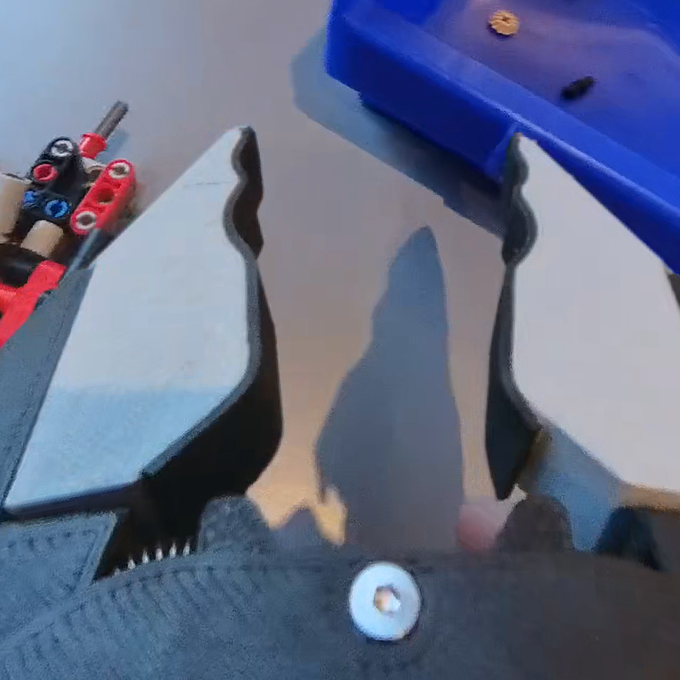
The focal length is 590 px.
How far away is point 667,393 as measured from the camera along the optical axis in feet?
0.242

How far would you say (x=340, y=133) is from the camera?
0.204 meters

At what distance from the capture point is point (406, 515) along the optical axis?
0.570 ft

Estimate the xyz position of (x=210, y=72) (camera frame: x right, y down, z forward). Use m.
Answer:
(-0.047, -0.098, 0.202)

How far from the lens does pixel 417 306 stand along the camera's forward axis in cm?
19.0

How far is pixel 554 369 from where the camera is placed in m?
0.077

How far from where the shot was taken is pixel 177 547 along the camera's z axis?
0.076 meters

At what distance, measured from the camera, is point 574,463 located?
2.72 inches

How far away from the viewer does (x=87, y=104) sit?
0.628 feet

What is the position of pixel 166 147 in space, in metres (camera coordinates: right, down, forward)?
(-0.058, -0.066, 0.191)

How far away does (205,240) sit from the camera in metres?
0.098
